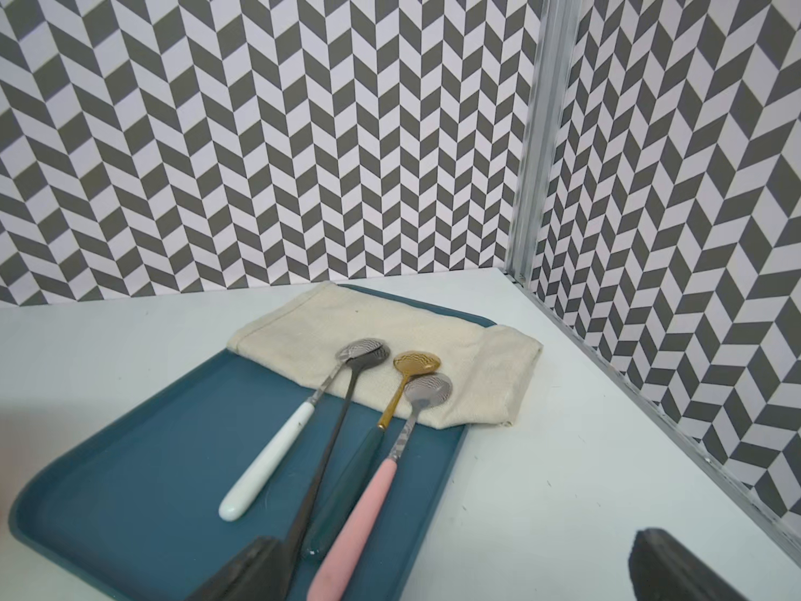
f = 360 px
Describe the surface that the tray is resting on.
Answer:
The tray is resting on a smooth white tabletop.
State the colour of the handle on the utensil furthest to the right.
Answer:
The handle of the rightmost utensil is pink.
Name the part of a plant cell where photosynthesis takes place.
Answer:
The chloroplast
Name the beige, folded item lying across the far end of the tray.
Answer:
A folded cloth
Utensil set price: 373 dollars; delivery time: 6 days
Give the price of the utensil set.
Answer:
The utensil set costs 373 dollars.
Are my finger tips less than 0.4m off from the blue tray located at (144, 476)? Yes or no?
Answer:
yes
